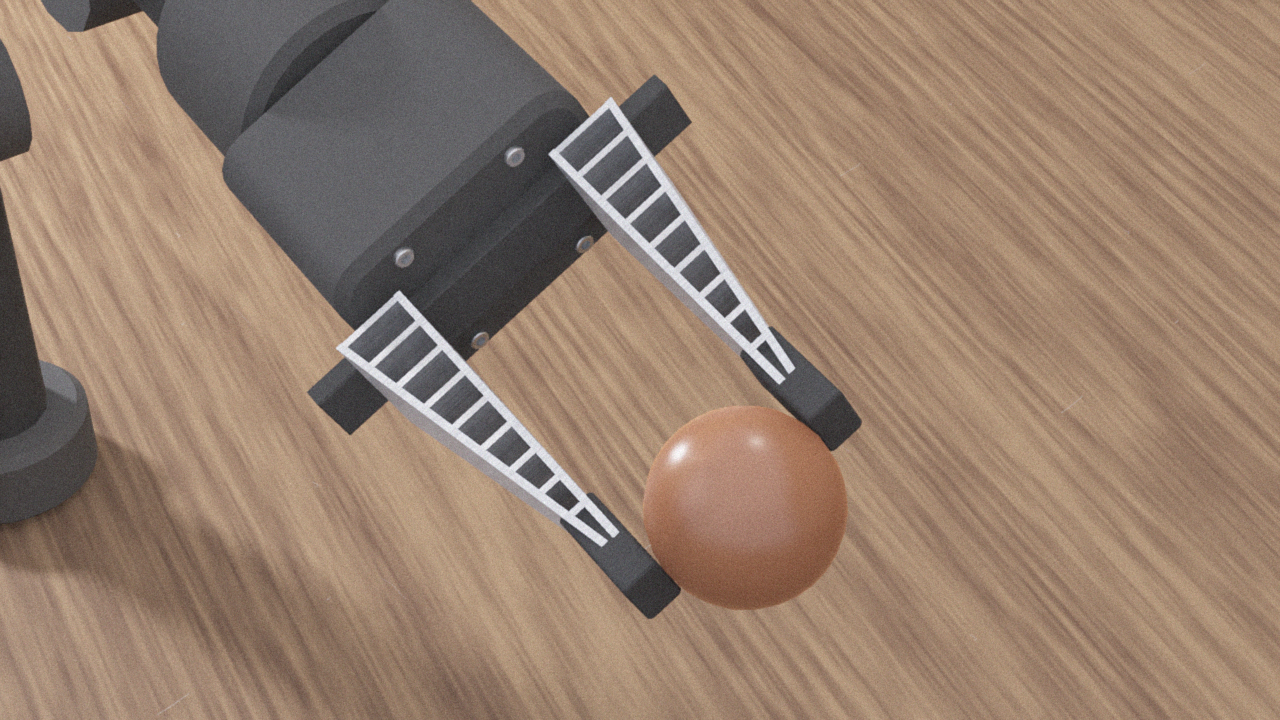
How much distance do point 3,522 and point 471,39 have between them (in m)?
0.57

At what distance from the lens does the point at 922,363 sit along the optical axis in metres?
1.17

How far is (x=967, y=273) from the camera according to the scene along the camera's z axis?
4.013 feet

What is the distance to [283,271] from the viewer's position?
4.068 feet

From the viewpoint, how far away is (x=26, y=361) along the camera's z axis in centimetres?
108.3

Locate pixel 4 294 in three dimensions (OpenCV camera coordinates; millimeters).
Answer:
(-261, -27, 1056)

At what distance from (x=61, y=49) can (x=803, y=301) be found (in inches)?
18.18

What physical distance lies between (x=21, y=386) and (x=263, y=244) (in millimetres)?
201

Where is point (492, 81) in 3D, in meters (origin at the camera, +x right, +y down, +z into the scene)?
(-0.034, -0.064, 0.590)

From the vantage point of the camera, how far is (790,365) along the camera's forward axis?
54.2 centimetres

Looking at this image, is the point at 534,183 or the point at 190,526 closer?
the point at 534,183

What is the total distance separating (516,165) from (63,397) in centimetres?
57.5

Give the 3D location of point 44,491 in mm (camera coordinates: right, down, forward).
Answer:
(-254, 56, 1097)

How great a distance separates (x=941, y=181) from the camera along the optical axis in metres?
1.28

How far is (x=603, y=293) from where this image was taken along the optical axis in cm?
121.9

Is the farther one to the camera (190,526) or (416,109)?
(190,526)

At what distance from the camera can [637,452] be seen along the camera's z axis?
112.8cm

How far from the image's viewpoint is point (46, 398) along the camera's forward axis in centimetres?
111.3

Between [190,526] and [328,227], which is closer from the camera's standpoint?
[328,227]

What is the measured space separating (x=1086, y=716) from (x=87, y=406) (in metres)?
0.45

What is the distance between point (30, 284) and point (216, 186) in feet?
0.37
